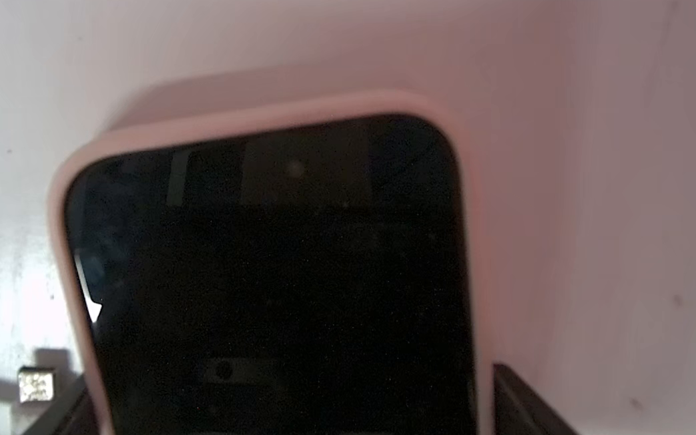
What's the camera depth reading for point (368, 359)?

0.089 m

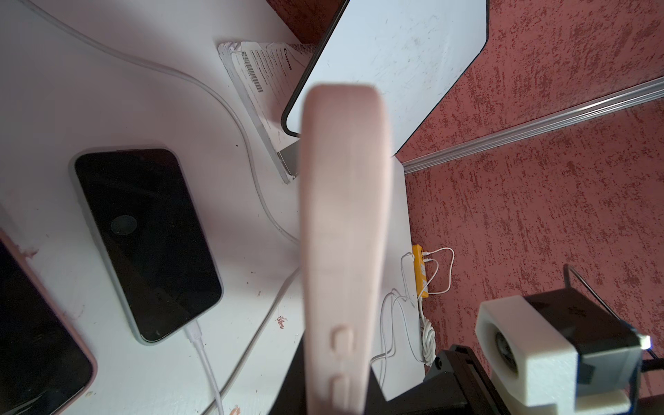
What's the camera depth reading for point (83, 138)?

0.179 m

